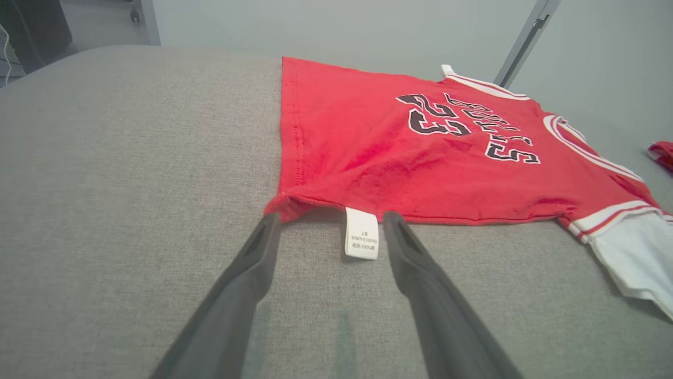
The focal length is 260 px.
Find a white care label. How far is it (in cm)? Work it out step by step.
Position in the image: (360, 220)
Opposite edges: (361, 258), (362, 211)
Span in the image = √((362 - 361)² + (258 - 211)²) = 47 px
Actual span ≈ 2.9 cm
Distance = focal length · actual span / span in the image = 260 · 2.9 / 47 = 16.0 cm
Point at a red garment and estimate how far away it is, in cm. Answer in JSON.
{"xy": [447, 151], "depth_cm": 24.4}
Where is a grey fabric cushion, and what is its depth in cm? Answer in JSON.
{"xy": [141, 133], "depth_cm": 20.8}
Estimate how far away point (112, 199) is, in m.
0.16
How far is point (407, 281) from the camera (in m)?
0.08
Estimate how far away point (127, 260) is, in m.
0.14
